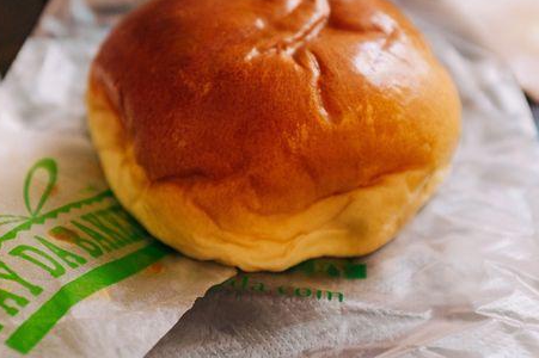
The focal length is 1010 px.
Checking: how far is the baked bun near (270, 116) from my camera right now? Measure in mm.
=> Around 272 mm.
